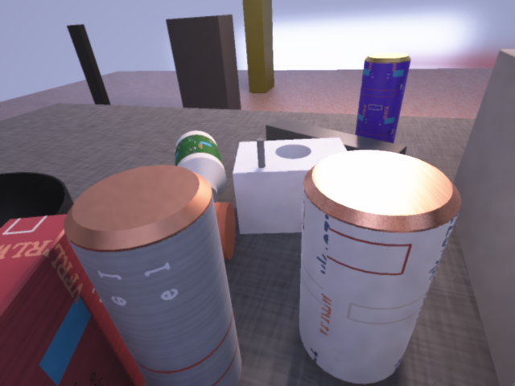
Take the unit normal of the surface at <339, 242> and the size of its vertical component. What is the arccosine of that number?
Approximately 90 deg
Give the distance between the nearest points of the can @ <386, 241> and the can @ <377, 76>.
Approximately 0.234 metres
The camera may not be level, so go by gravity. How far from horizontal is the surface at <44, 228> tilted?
Approximately 0 deg
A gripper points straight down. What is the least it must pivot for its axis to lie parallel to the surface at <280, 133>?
Approximately 1 deg
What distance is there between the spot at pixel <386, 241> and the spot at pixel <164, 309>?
Approximately 0.085 metres
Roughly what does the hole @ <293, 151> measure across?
Approximately 0.036 metres
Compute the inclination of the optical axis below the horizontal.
Approximately 32 deg
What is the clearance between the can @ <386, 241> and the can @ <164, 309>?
Approximately 0.041 metres
